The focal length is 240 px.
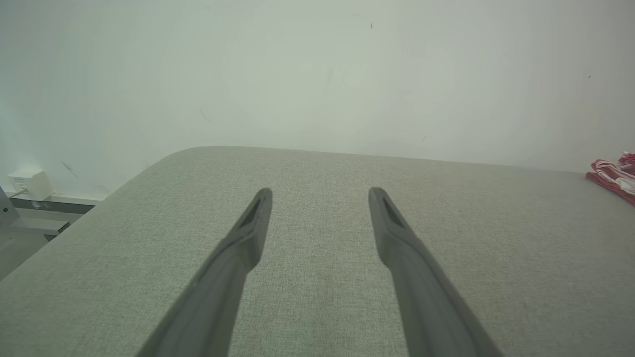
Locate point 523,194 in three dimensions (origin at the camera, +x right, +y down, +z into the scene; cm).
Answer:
(33.5, 0.9, 37.9)

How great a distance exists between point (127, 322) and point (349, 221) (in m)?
0.230

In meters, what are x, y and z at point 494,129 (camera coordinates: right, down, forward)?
(0.475, -0.163, 0.632)

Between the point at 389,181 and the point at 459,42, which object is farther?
the point at 459,42

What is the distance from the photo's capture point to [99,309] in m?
0.190

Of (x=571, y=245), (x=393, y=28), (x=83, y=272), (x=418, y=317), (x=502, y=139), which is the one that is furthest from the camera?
(x=502, y=139)

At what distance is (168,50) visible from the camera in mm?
553

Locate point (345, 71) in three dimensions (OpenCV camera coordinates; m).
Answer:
(0.066, -0.285, 0.574)

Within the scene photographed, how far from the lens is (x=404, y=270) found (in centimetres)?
7.4

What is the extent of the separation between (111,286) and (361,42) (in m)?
0.617

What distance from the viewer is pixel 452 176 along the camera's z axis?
0.416m

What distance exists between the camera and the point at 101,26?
0.528 m

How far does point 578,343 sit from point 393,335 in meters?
0.164

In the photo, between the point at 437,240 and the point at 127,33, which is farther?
the point at 127,33

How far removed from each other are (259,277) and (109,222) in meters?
0.214

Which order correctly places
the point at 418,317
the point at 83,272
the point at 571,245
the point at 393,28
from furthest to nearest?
the point at 393,28 → the point at 571,245 → the point at 83,272 → the point at 418,317

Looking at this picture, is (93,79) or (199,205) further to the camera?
(93,79)

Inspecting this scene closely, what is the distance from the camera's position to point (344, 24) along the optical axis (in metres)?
0.530

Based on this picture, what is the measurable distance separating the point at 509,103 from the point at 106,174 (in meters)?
1.162

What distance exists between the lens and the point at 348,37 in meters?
0.542

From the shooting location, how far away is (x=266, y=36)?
21.34 inches

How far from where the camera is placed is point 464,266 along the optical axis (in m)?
0.245

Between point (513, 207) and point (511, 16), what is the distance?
1.568 feet
